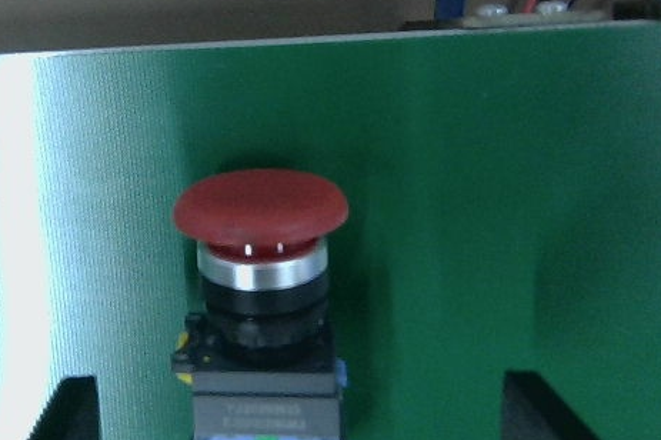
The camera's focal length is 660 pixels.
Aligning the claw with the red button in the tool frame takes 0.3 in to the left and 1.8 in up.
